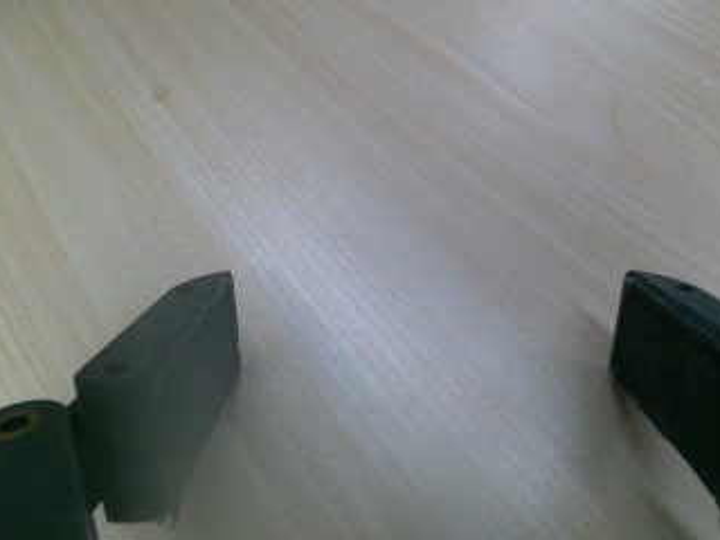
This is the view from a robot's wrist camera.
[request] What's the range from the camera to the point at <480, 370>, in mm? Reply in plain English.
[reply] From the lens, the point at <480, 370> is about 103 mm away.
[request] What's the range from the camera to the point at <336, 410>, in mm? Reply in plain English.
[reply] From the lens, the point at <336, 410> is about 100 mm away.
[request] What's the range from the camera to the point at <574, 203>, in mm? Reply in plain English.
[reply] From the lens, the point at <574, 203> is about 122 mm away.
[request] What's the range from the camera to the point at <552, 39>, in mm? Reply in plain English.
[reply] From the lens, the point at <552, 39> is about 153 mm away.
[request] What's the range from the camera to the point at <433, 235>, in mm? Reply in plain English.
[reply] From the lens, the point at <433, 235> is about 119 mm away.
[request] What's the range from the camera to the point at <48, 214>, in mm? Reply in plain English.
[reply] From the lens, the point at <48, 214> is about 127 mm away.
